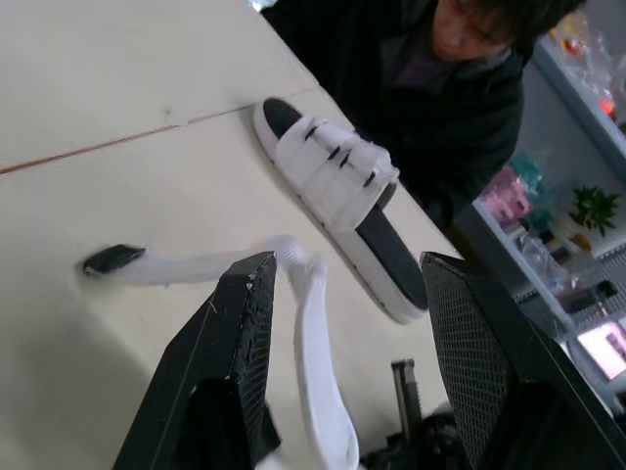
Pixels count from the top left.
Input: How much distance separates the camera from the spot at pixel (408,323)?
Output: 401 mm
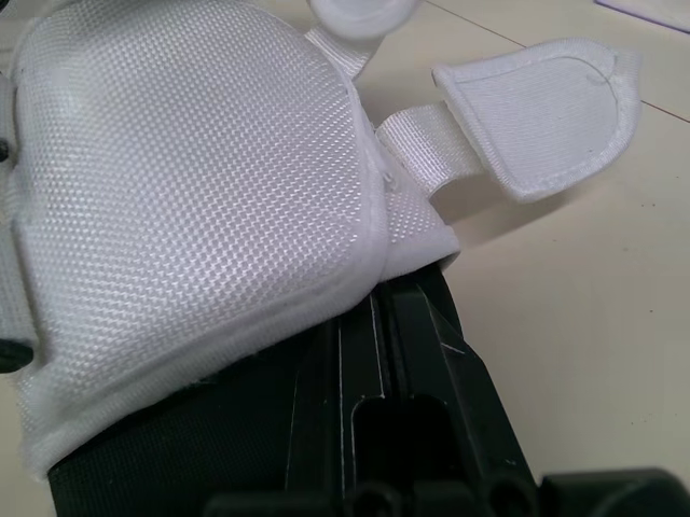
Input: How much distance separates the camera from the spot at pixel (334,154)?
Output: 82 mm
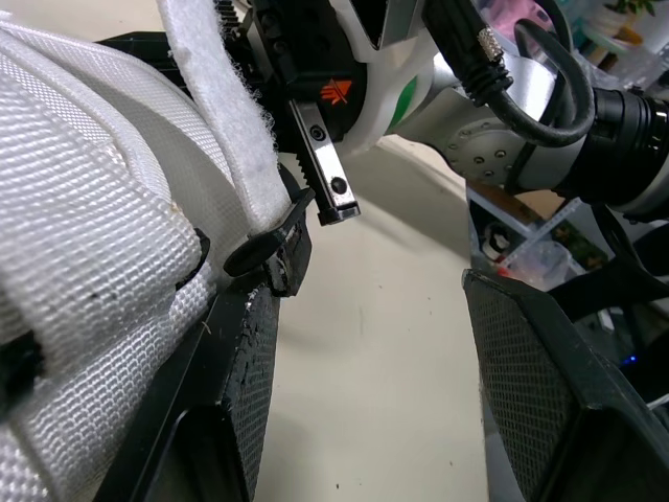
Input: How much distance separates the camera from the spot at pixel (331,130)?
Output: 157 mm
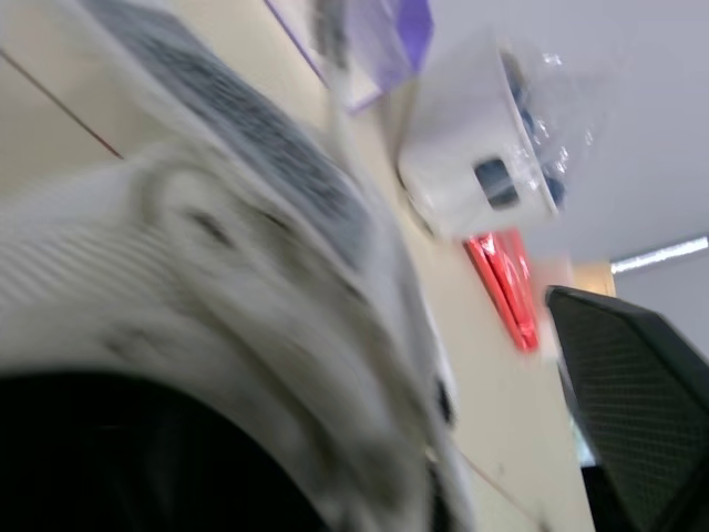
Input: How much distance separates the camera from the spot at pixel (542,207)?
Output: 324 mm
